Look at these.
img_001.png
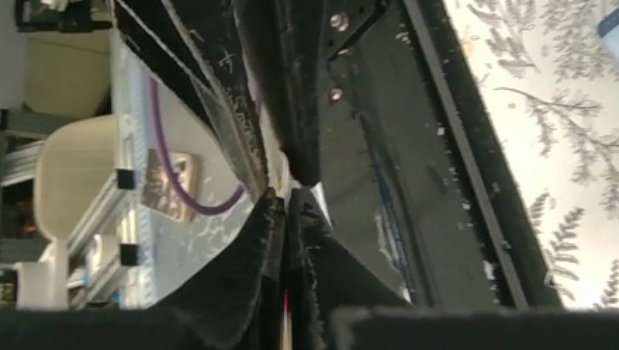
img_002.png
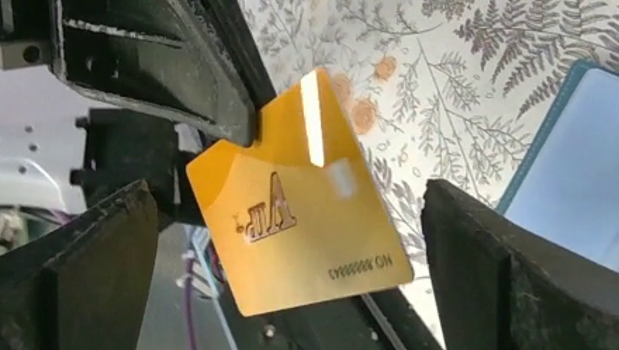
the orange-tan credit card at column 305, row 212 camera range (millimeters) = 163
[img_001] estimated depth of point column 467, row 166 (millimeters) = 356
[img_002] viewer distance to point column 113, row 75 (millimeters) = 205
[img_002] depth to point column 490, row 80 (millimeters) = 364
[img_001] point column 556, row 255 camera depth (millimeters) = 307
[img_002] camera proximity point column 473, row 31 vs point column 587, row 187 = point column 587, row 187
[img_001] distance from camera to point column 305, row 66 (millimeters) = 176
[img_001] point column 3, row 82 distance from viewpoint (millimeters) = 2147
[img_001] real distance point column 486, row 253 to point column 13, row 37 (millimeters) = 2250
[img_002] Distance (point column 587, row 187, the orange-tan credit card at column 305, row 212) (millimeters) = 187
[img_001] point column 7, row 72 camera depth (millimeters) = 2157
